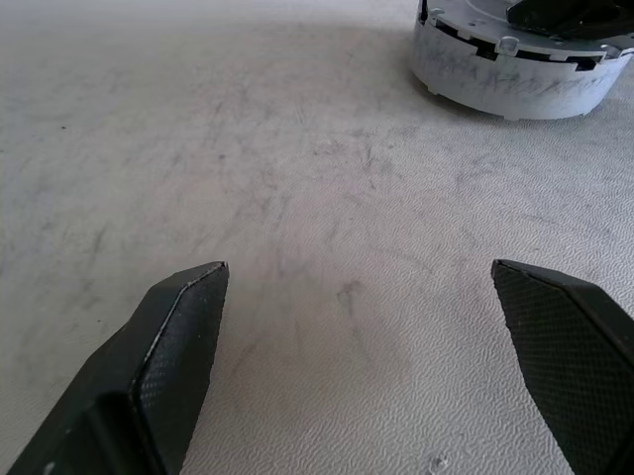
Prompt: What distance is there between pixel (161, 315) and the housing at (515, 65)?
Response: 151 mm

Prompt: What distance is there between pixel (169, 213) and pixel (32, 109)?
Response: 97 mm

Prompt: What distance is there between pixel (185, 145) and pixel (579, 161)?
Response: 154 mm

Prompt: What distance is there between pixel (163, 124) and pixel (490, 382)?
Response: 149 mm

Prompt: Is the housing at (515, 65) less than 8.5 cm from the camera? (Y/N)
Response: N

